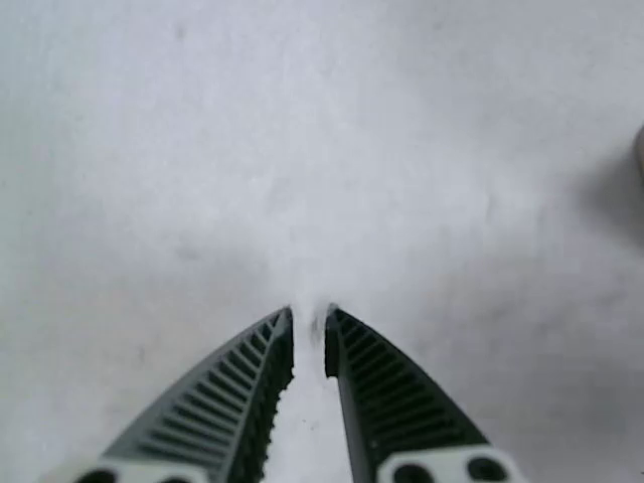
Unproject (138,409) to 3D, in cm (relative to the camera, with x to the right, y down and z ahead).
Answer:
(-6.4, 5.8, 15.8)

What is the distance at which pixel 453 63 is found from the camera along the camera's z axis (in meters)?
0.173

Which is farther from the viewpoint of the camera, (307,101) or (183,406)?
(307,101)

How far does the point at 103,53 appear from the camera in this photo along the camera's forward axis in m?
0.177

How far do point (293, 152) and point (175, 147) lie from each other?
4.4 centimetres

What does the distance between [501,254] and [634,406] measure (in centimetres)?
6.7

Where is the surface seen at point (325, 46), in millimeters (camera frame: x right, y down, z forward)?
(1, -75, 175)

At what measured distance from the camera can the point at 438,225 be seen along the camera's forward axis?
0.540 ft

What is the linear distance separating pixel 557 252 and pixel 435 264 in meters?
0.043

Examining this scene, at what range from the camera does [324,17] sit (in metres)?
0.177

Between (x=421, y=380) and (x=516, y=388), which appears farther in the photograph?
(x=516, y=388)

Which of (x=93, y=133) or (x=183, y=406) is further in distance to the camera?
(x=93, y=133)

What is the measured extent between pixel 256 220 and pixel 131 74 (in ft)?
0.247

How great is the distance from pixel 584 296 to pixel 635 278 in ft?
0.064

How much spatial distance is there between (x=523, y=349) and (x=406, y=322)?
0.135 feet

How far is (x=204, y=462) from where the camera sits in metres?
0.077

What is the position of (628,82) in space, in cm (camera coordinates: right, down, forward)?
(11.5, -6.0, 17.0)

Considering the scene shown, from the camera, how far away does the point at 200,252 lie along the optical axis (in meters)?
0.166

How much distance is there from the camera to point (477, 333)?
159mm

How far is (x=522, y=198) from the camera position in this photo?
6.50 inches

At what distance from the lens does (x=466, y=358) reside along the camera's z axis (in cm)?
15.8
